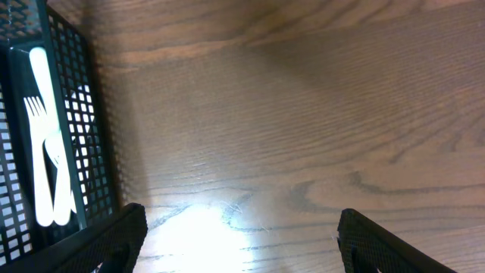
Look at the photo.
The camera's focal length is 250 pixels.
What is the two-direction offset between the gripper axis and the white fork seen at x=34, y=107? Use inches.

9.9 in to the left and 0.8 in down

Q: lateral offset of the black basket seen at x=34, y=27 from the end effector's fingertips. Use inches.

9.7 in to the left

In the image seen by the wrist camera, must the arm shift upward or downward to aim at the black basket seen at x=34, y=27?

up

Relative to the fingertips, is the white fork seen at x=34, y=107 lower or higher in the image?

higher

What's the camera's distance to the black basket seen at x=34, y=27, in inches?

about 11.4 in

